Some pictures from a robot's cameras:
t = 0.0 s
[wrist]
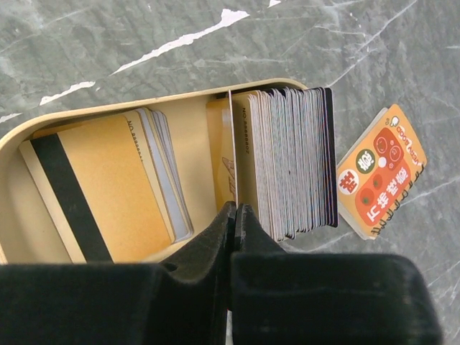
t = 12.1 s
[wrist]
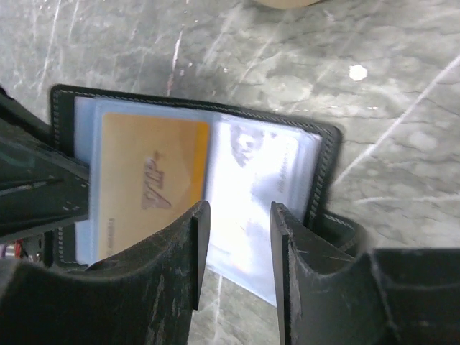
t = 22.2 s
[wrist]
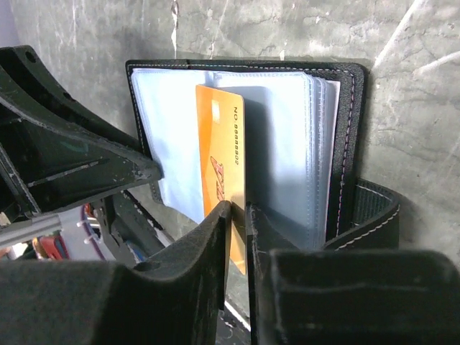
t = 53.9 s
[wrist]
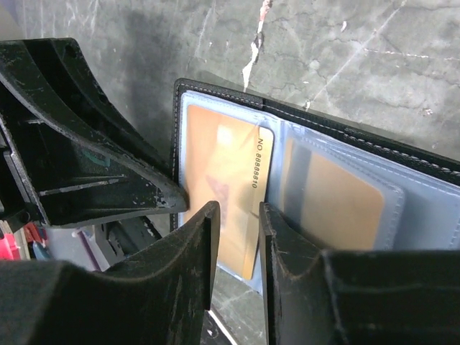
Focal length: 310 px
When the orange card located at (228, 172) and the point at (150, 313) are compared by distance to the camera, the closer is the point at (150, 313).
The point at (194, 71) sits 17.7 centimetres from the camera.
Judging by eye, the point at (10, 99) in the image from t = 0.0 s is 17.2 centimetres from the camera.
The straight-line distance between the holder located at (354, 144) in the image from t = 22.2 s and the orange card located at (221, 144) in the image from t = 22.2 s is 6.4 centimetres.
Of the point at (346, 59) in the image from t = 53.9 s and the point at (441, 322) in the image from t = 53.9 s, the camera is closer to the point at (441, 322) in the image from t = 53.9 s.
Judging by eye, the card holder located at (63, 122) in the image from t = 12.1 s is 15.8 centimetres from the camera.
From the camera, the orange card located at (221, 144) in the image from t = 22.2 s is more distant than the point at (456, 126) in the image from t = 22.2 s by 6.5 centimetres.
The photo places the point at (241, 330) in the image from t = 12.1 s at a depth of 19.7 centimetres.
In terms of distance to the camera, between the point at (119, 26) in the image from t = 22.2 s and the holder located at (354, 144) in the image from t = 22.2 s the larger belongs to the point at (119, 26) in the image from t = 22.2 s.
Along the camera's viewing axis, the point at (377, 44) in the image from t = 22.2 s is 9.7 centimetres out.
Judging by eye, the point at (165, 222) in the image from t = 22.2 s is 27.0 centimetres from the camera.
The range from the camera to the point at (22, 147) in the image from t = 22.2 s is 19.9 centimetres.
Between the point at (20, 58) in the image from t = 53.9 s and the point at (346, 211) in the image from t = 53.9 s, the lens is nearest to the point at (346, 211) in the image from t = 53.9 s.
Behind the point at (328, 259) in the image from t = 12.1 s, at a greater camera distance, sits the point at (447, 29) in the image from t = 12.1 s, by 3.5 centimetres.
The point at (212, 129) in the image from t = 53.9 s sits 16.2 centimetres from the camera.
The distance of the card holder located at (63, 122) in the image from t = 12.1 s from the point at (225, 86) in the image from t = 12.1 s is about 8.6 centimetres.
